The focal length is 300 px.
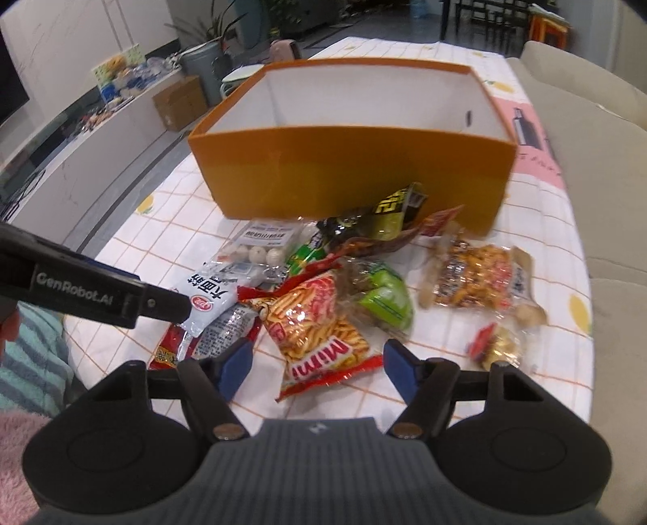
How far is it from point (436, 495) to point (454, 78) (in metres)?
0.43

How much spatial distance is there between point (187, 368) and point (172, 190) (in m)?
0.39

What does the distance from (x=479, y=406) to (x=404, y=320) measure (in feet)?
0.29

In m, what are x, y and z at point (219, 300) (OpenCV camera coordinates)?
(-0.079, 0.022, 0.230)

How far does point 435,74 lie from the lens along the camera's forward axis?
31.6 centimetres

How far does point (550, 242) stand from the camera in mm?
259

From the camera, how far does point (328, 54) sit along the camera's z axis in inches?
27.94

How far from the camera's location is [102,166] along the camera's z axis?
1.19 meters

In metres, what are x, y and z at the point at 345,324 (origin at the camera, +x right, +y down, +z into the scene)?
(0.019, 0.037, 0.220)

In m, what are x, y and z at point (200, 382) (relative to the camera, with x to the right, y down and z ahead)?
(-0.033, 0.031, 0.077)

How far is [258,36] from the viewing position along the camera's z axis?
88.12 inches

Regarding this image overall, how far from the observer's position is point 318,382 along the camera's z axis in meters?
0.20

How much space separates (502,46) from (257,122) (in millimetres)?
3610

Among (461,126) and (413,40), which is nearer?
(461,126)

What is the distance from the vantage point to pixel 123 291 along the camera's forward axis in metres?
0.11

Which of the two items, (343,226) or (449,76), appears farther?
(449,76)

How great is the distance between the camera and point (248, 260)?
26.0cm

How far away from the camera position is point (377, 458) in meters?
0.05

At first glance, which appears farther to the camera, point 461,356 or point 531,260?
point 531,260

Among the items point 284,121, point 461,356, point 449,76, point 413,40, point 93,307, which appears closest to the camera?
point 93,307

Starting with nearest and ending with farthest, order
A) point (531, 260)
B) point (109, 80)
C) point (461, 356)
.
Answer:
point (461, 356) → point (531, 260) → point (109, 80)

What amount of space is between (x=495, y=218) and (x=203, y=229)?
31.5 centimetres

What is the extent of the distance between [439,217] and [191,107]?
172.8 cm
